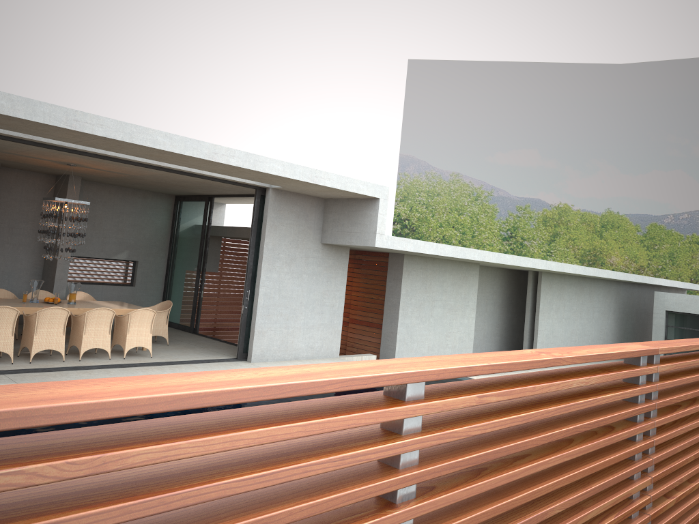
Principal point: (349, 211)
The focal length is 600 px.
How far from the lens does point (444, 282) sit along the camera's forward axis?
15.5m

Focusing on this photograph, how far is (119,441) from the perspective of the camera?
1027mm

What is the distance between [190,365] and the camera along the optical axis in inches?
406

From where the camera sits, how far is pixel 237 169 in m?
9.38

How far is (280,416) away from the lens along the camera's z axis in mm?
1288

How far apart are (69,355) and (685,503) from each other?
9.31 m

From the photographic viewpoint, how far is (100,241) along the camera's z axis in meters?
13.9

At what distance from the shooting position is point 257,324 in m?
11.2

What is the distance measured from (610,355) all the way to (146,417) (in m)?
5.95

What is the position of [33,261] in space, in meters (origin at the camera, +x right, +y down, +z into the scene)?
(-6.77, 1.08, 12.90)

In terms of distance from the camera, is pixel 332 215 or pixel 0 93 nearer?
pixel 0 93

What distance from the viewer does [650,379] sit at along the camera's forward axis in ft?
9.64

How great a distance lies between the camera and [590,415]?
2418 millimetres

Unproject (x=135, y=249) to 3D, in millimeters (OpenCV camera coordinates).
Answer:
(-5160, 916, 14546)

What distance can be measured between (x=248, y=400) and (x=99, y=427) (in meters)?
0.27

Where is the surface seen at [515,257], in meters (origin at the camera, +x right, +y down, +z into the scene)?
(4.12, 1.15, 15.02)

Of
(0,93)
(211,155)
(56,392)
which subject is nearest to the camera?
(56,392)

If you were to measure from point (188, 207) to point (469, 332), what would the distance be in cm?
810

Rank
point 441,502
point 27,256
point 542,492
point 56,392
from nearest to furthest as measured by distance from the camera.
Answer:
point 56,392 < point 441,502 < point 542,492 < point 27,256

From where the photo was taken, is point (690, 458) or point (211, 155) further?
point (211, 155)

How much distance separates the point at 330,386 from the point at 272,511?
268 millimetres

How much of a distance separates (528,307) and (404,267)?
7.05 m

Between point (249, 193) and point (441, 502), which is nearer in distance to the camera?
point (441, 502)
